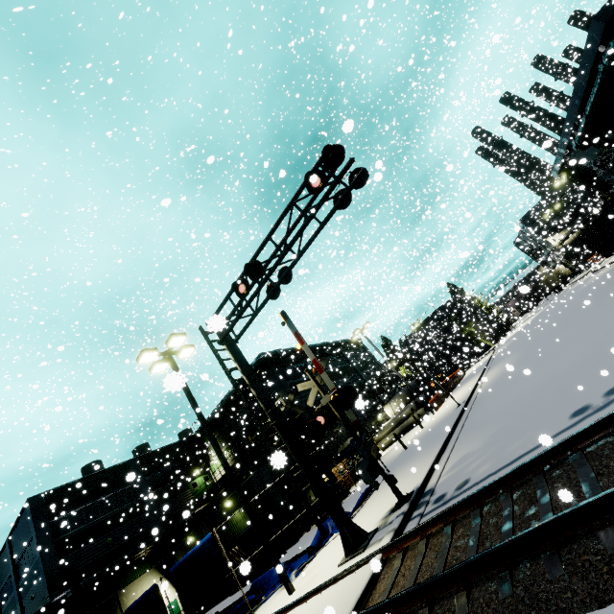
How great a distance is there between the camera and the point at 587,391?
748 cm

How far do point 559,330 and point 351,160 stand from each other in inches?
733

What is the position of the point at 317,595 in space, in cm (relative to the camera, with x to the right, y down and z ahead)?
(25, 729, 776)

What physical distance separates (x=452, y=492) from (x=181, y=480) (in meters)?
35.0

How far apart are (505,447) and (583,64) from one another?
24.5 meters

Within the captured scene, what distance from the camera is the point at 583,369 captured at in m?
9.13

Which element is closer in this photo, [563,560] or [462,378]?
[563,560]

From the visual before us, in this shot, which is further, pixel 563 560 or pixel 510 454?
pixel 510 454

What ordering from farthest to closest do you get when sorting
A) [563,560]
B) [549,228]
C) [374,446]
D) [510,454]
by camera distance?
[549,228] → [374,446] → [510,454] → [563,560]

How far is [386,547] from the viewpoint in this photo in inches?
272

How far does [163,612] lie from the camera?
48.2ft

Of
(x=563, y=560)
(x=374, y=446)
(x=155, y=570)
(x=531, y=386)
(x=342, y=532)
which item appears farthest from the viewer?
(x=155, y=570)

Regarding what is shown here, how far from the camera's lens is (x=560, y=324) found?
2088 centimetres

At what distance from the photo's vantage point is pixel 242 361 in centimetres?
1125

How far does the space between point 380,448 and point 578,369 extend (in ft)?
87.5

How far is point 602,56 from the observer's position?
16.9 metres

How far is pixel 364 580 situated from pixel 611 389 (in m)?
6.68

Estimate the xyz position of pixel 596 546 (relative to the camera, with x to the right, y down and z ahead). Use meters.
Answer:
(3.12, 2.58, 3.31)

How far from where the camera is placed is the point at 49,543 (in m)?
24.6

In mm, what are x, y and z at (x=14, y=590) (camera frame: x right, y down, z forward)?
(-26019, 25250, 27344)

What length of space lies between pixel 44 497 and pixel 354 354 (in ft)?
125

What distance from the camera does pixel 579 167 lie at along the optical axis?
102 feet

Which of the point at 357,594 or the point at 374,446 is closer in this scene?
the point at 357,594
